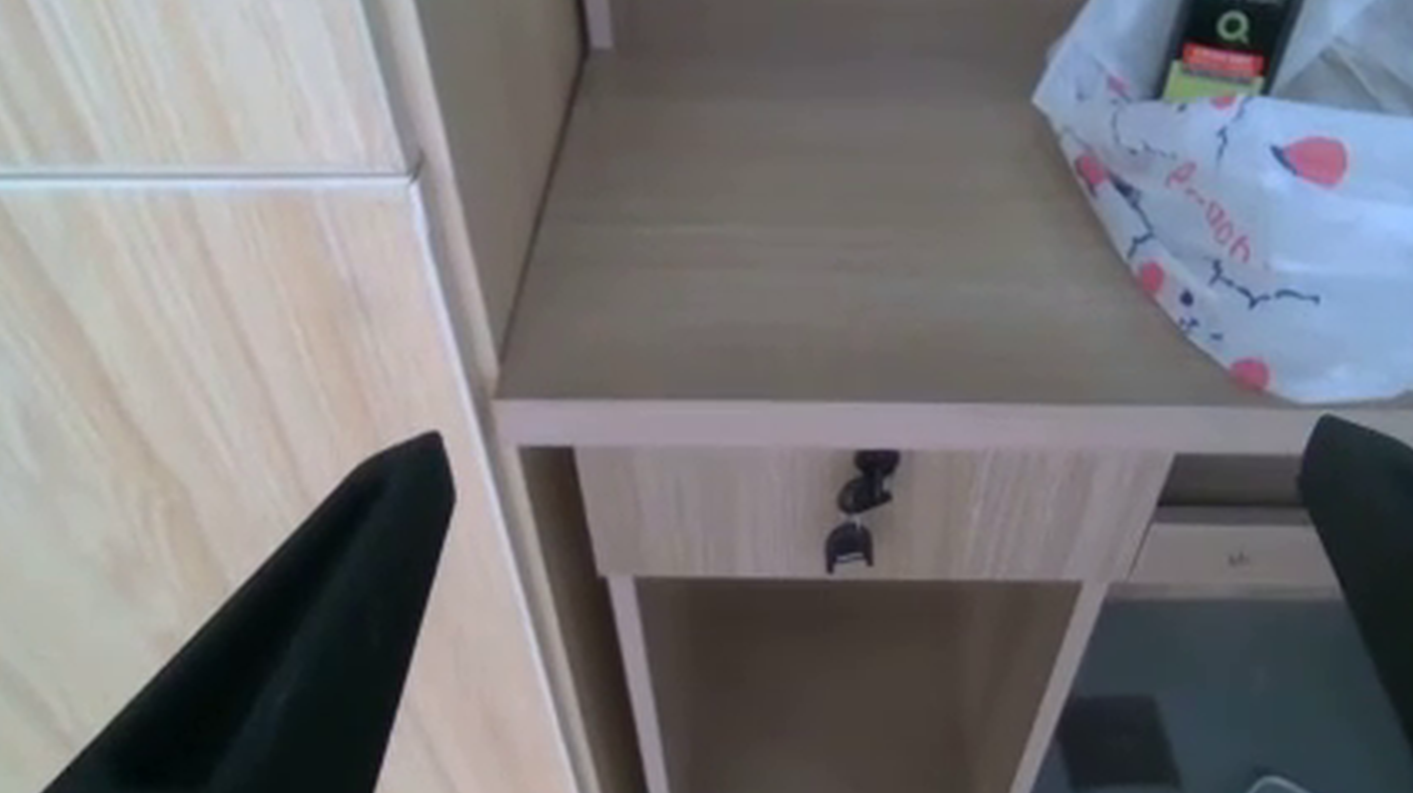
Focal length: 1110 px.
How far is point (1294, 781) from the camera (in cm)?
111.1
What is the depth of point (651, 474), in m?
0.527
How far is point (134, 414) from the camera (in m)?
0.488
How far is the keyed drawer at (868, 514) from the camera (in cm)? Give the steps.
Real size: about 28.0 cm
Endpoints: (588, 514), (1148, 514)
Apparent size = 1148 - 588 = 560 px
Depth = focal length * real size / apparent size = 1110 * 28.0 / 560 = 55.5 cm
